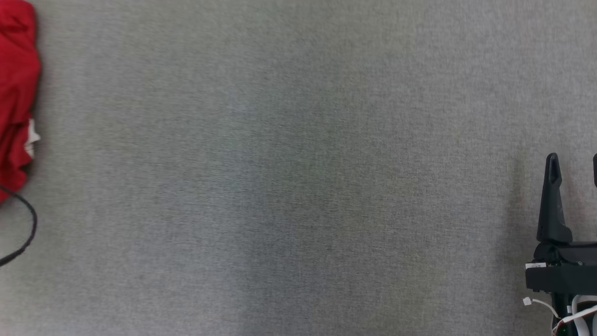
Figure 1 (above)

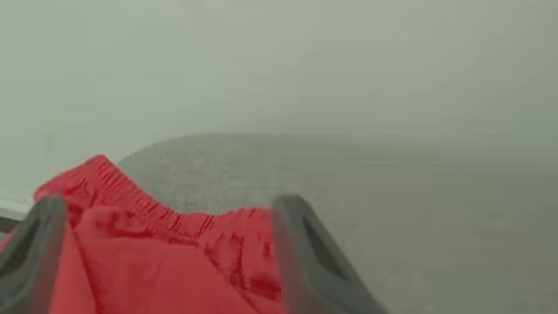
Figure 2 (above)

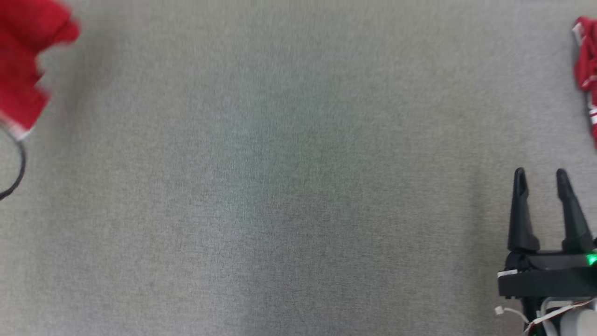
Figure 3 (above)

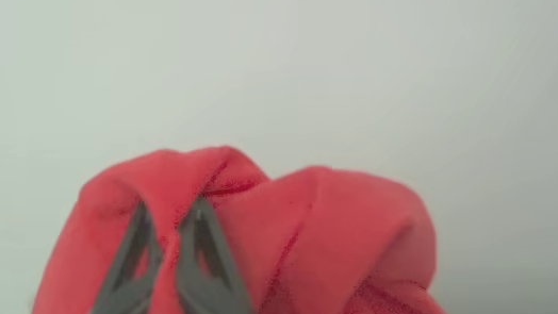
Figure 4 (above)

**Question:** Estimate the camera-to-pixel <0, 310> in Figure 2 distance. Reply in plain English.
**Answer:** Roughly 2.7 in from the viewpoint.

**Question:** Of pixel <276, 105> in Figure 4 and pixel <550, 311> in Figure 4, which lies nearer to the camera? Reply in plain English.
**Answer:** The closer one is pixel <276, 105> in Figure 4.

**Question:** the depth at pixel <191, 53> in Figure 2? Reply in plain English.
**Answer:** About 17.4 in.

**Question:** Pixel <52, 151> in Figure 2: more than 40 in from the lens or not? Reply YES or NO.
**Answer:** NO

